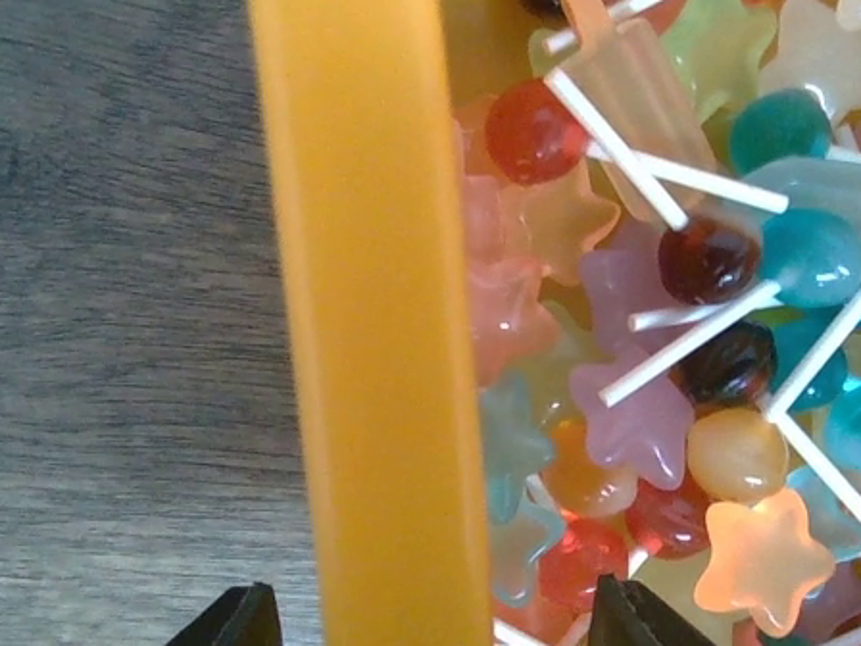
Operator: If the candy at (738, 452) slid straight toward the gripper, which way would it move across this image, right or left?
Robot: left
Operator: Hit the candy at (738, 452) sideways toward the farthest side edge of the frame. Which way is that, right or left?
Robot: left
